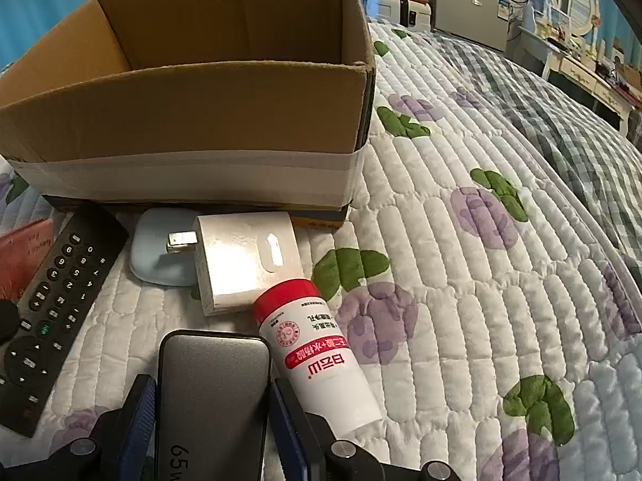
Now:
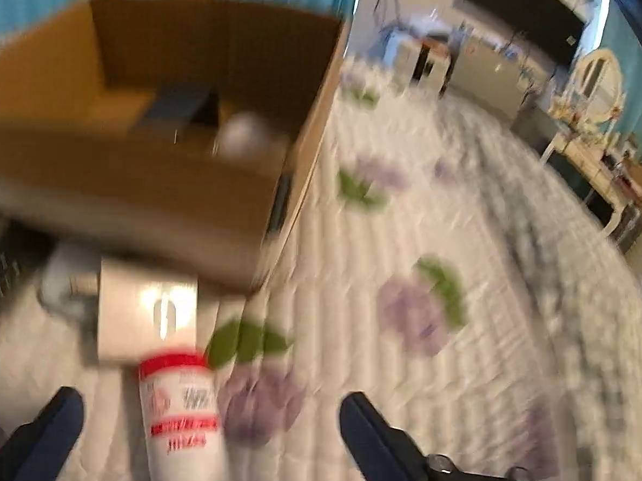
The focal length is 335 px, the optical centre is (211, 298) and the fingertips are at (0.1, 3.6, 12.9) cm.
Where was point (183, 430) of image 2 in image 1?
[319, 352]
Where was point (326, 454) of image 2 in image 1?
[450, 354]
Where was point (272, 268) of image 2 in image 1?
[351, 197]
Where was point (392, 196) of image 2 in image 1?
[432, 121]
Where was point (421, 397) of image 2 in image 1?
[514, 284]
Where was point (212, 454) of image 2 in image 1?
[352, 370]
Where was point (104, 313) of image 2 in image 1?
[209, 261]
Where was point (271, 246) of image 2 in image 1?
[354, 169]
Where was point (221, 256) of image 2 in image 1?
[310, 185]
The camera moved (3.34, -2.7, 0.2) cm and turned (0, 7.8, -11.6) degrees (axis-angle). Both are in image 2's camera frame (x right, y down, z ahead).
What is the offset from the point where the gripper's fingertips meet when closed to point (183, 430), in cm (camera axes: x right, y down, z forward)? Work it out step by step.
In image 1: (319, 352)
Lens distortion: too large to triangulate
Depth ≈ 13.7 cm
Right of the camera ≈ -1.2 cm
Down from the camera ≈ 5.7 cm
From the fingertips = (right, down, depth) − fingertips = (-1.2, 5.7, 13.7) − (0.1, 3.6, 12.9) = (-1.3, 2.1, 0.8) cm
Between the fingers? no
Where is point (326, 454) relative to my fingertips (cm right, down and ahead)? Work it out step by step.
In image 1: (450, 354)
Lens distortion: noticeable, but triangulation still works here
Corrected for the turn = (450, 354) rotated by (0, -7.8, 11.6) degrees = (373, 389)
Shift in y = 389 − 454 = -65 px
Pixels from centre = 389 − 298 = 91 px
Depth = (focal length × move down − pixels from centre × move ahead) / shift = (335 × (-2.7) − 91 × 0.2) / (-65) = (-904.5 − 18.2) / (-65) = -922.7 / (-65) = 14.2 cm
Right of the camera ≈ 5.6 cm
Down from the camera ≈ 7.5 cm
From the fingertips = (right, down, depth) − fingertips = (5.6, 7.5, 14.2) − (0.1, 3.6, 12.9) = (5.5, 3.9, 1.3) cm
Between the fingers? no
